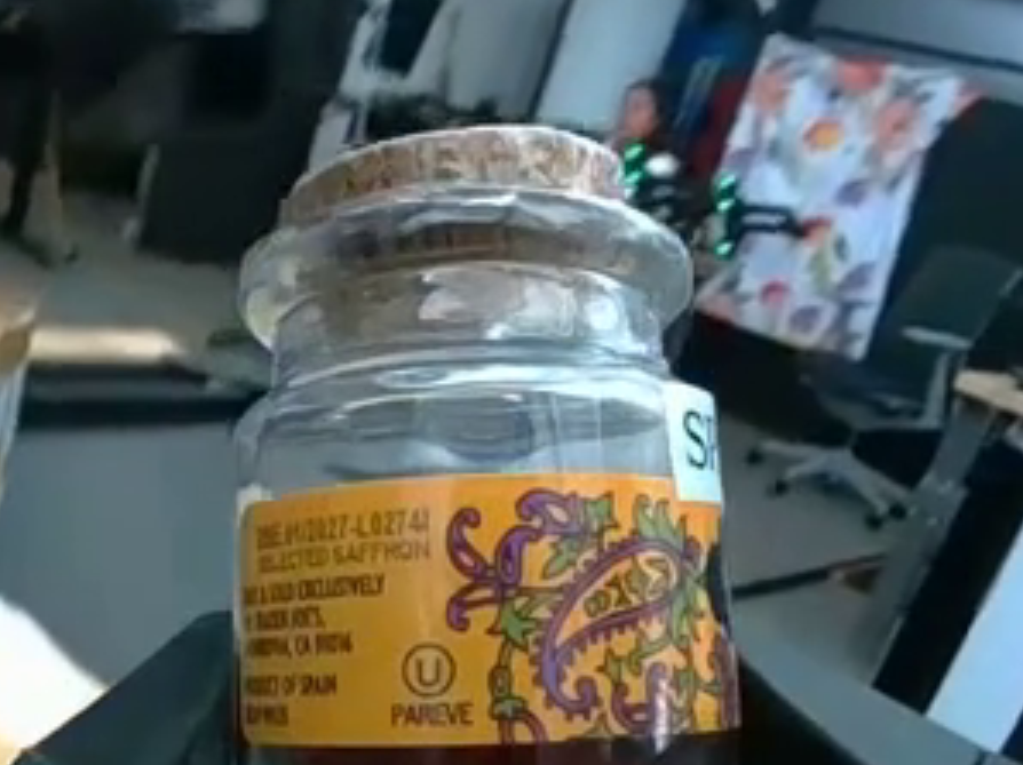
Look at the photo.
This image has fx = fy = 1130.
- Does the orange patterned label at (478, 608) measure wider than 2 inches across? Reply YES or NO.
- NO
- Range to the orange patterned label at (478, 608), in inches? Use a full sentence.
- The estimated depth of the orange patterned label at (478, 608) from the camera is 3.2 inches.
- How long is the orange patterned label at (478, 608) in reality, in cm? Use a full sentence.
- In the real world, the longest dimension of the orange patterned label at (478, 608) is about 3.8 centimeters.
